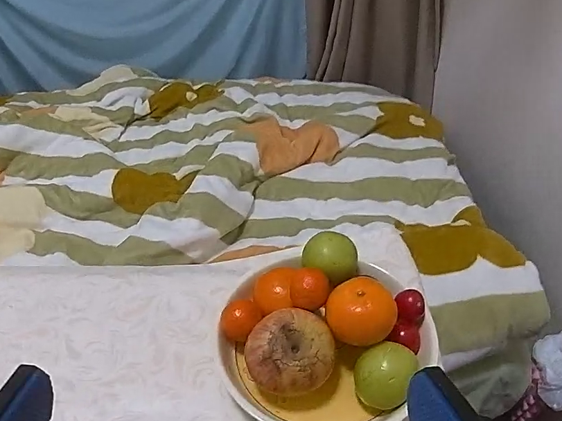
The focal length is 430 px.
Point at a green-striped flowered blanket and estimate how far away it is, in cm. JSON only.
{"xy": [208, 192], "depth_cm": 77.7}
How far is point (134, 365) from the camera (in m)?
0.382
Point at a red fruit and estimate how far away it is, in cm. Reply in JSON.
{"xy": [408, 302], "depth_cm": 35.2}
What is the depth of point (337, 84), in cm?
128.4
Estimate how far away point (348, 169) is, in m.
0.911
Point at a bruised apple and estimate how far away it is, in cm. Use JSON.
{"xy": [289, 348], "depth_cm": 31.3}
